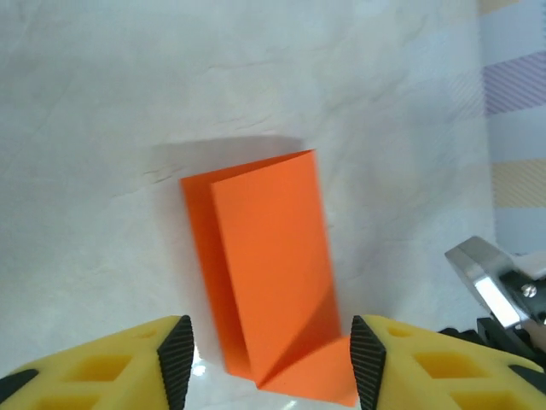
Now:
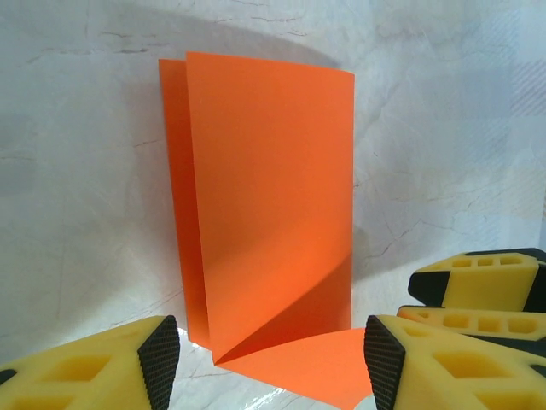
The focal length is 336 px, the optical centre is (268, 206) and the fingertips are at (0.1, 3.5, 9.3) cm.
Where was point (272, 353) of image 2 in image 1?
[295, 370]
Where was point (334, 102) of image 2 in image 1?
[304, 174]
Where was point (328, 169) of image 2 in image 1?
[308, 225]
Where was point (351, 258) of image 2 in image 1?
[334, 284]
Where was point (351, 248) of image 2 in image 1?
[333, 276]
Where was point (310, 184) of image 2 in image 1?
[297, 239]
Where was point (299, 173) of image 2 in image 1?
[288, 234]
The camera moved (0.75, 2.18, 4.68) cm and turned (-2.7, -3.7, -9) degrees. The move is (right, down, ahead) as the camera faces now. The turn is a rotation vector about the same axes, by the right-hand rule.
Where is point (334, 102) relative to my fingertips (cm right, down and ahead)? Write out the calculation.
Match in image 1: (304, 174)
Lens distortion: small
Corrected for the turn = (304, 174) rotated by (2.7, 3.7, 9) degrees = (332, 165)
Shift in y = 165 − 102 = 63 px
Pixels from centre = 165 − 206 = -41 px
Depth = (focal length × move down − pixels from centre × move ahead) / shift = (336 × 2.18 − (-41) × 4.68) / 63 = (732.48 − (-191.88)) / 63 = 924.36 / 63 = 14.7 cm
Right of the camera = (x − centre x) × depth / focal length = (334 − 268) × 14.7 / 336 = 2.9 cm
Down from the camera = (y − centre y) × depth / focal length = (102 − 206) × 14.7 / 336 = -4.5 cm
Offset = (right, down, depth) − fingertips = (2.9, -4.5, 14.7) − (0.1, 3.5, 9.3) = (2.8, -8.0, 5.4) cm
Would the fingertips close on that exact spot? no
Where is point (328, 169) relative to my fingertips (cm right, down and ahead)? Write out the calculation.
Match in image 1: (308, 225)
Lens distortion: small
Corrected for the turn = (308, 225) rotated by (2.7, 3.7, 9) degrees = (328, 217)
Shift in y = 217 − 169 = 48 px
Pixels from centre = 217 − 206 = 11 px
Depth = (focal length × move down − pixels from centre × move ahead) / shift = (336 × 2.18 − 11 × 4.68) / 48 = (732.48 − 51.48) / 48 = 681 / 48 = 14.2 cm
Right of the camera = (x − centre x) × depth / focal length = (328 − 268) × 14.2 / 336 = 2.5 cm
Down from the camera = (y − centre y) × depth / focal length = (169 − 206) × 14.2 / 336 = -1.6 cm
Offset = (right, down, depth) − fingertips = (2.5, -1.6, 14.2) − (0.1, 3.5, 9.3) = (2.4, -5.1, 4.9) cm
Would the fingertips close on that exact spot? no
